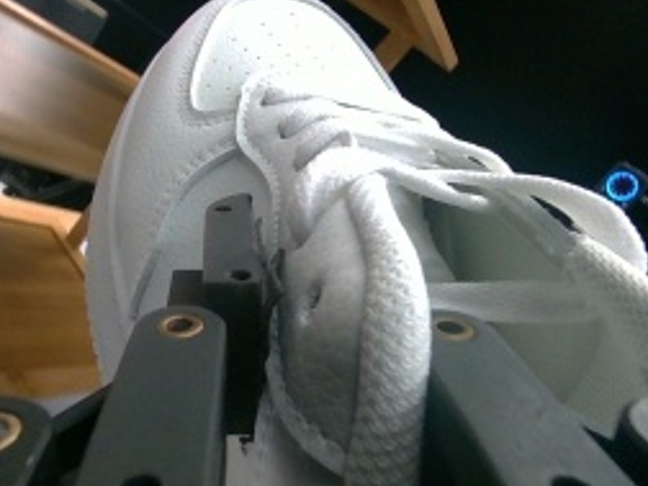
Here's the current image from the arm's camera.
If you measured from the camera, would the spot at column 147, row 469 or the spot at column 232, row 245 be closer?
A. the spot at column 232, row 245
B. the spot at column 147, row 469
B.
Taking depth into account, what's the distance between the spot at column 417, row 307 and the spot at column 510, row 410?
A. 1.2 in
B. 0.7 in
B.
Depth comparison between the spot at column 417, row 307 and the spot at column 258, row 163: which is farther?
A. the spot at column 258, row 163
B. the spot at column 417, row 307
A.
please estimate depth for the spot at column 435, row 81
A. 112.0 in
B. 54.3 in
B.
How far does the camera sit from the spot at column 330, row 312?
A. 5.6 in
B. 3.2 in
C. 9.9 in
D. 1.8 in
B.
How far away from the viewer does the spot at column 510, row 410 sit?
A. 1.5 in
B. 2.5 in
B.
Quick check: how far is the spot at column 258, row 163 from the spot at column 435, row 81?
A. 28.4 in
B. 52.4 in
B.
